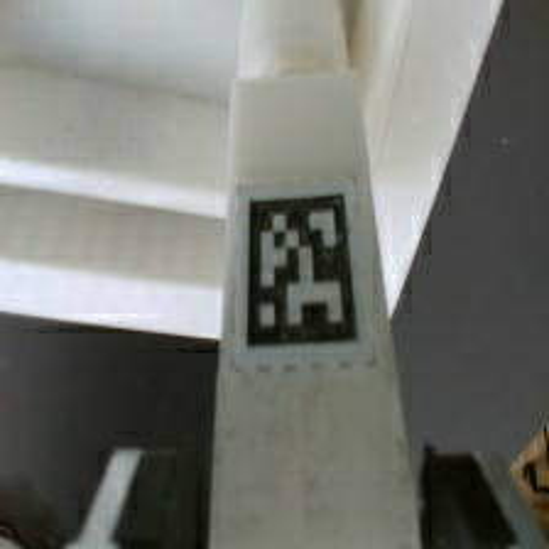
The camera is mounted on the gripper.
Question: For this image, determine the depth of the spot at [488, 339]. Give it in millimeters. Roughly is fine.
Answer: about 214 mm

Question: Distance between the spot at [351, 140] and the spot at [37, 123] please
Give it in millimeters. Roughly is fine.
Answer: about 108 mm

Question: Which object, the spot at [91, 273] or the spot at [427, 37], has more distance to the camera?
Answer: the spot at [91, 273]

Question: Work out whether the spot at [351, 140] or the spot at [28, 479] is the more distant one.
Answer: the spot at [28, 479]

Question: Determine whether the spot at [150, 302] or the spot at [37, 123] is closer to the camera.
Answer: the spot at [37, 123]

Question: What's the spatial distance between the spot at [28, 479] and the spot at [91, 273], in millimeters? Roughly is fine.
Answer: about 243 mm

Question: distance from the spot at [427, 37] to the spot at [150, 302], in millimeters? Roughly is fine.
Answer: about 110 mm

